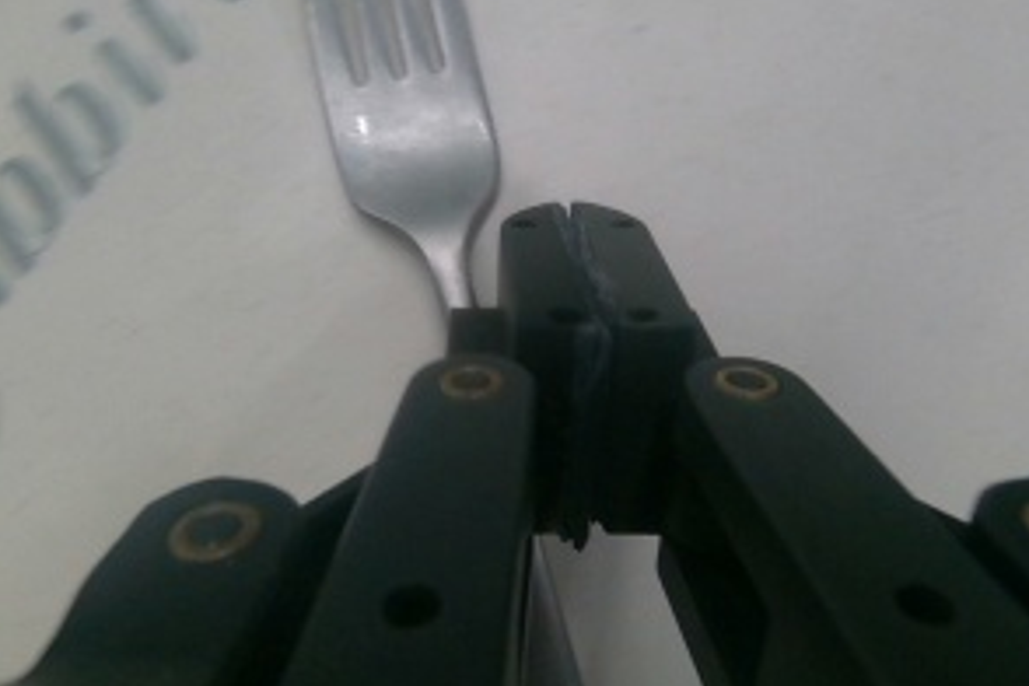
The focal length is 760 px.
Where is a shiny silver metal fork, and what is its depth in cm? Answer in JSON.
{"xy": [400, 96], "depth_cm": 11.5}
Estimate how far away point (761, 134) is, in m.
0.122
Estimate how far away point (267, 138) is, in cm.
11.2
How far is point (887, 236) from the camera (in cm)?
12.3
